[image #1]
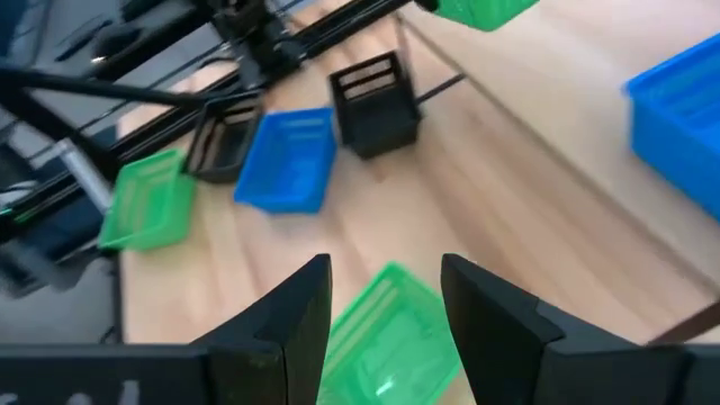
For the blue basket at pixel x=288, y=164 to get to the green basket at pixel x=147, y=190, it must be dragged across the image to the left.
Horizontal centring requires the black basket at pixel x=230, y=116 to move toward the right.
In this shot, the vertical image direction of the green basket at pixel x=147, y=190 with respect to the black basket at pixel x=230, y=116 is down.
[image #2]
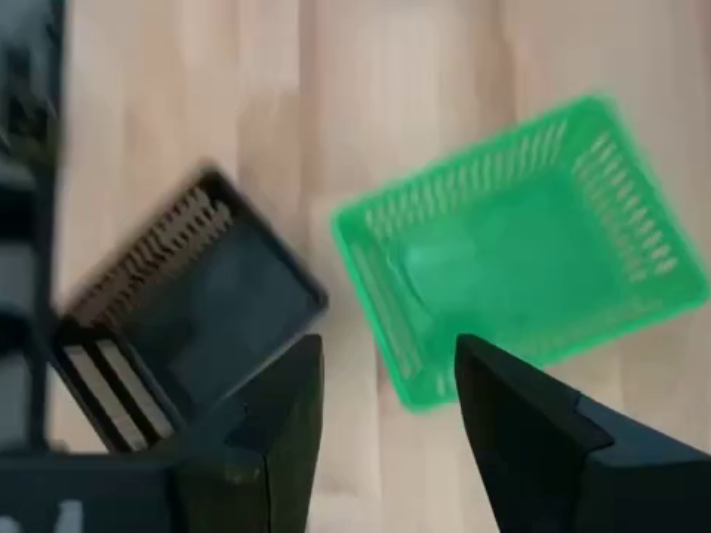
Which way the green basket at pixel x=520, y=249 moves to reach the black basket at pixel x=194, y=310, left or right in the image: left.
